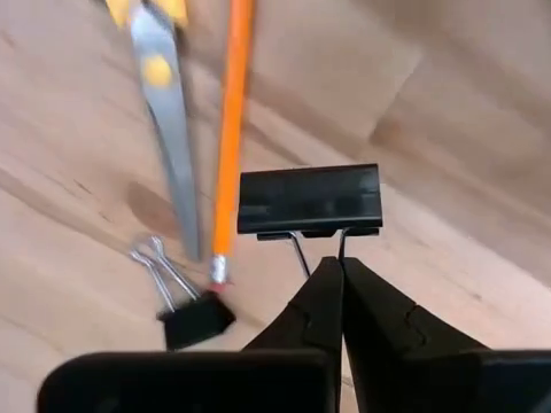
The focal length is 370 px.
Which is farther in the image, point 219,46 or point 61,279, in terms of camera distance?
point 61,279

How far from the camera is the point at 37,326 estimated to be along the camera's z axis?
0.689 ft

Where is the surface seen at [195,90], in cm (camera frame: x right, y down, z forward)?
(-2.9, -4.3, 14.0)

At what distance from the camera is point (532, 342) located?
5.75 inches

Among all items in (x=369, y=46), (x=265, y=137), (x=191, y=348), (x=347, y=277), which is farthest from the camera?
(x=191, y=348)

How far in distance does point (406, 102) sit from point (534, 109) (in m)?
0.04

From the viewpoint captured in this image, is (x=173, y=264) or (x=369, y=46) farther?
(x=173, y=264)

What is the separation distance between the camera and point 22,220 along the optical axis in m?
0.18

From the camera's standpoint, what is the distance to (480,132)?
121 millimetres

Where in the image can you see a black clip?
(309, 201)

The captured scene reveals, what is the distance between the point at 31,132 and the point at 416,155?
155mm

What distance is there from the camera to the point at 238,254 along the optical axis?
0.16 meters

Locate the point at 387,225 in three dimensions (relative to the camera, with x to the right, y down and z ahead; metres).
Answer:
(0.044, 0.007, 0.142)

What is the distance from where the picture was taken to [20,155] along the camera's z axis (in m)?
0.17

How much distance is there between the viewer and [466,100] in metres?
0.12

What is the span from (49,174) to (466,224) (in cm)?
17.3

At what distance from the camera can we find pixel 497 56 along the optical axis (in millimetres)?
111

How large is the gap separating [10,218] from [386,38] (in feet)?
0.60
